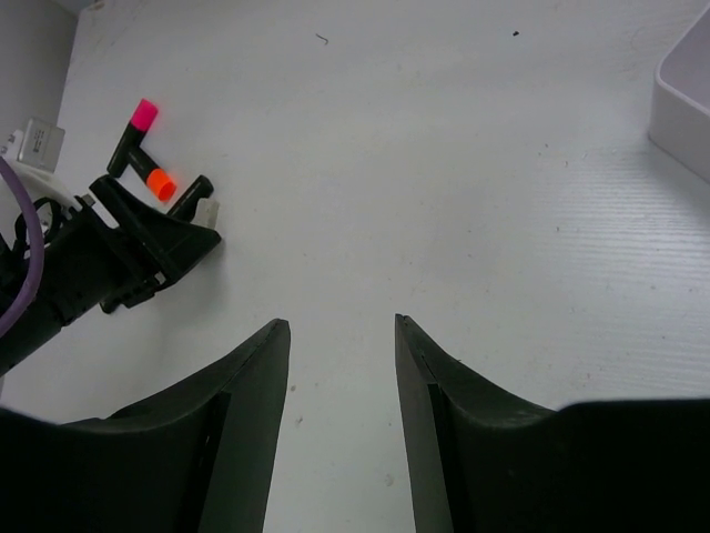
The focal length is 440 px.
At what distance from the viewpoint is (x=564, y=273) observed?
10.99 inches

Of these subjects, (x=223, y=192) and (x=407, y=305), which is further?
(x=223, y=192)

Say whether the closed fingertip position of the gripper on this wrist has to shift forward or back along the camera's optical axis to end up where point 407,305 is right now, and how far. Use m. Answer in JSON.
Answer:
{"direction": "forward", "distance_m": 0.182}

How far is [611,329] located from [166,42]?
0.583 m

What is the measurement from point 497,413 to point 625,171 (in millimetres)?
261

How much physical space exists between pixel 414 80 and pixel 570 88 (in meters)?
0.120

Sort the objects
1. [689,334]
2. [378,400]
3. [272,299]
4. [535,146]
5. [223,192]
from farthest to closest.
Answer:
1. [223,192]
2. [272,299]
3. [378,400]
4. [535,146]
5. [689,334]

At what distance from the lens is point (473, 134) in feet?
1.062

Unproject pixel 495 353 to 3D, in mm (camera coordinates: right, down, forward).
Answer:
(93, 56, 294)

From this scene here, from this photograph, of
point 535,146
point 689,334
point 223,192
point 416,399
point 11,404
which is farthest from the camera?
point 11,404

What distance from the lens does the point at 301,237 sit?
1.287 ft

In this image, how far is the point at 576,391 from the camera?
266mm

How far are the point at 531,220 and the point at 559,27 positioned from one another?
13.9cm

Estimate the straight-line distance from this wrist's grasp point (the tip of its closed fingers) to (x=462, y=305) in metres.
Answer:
0.179

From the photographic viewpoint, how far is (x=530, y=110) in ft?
1.000

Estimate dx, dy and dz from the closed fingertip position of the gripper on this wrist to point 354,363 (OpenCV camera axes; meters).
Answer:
(0.003, 0.055, 0.198)

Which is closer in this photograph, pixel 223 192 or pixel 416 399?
pixel 416 399

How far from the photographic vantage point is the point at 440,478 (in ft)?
0.210

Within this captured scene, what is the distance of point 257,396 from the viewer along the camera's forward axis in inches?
3.79

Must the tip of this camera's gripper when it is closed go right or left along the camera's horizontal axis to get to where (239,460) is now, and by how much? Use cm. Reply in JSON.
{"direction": "left", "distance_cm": 1.7}

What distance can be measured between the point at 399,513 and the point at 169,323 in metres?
0.302

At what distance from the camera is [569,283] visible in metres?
0.277

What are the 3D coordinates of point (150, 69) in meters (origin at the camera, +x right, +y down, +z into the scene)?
(-0.266, -0.257, 0.558)

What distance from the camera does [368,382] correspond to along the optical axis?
338mm

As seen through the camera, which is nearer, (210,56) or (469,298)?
(469,298)

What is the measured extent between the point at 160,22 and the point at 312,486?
0.580 meters

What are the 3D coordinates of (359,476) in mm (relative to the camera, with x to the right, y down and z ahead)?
(2, 157, 330)
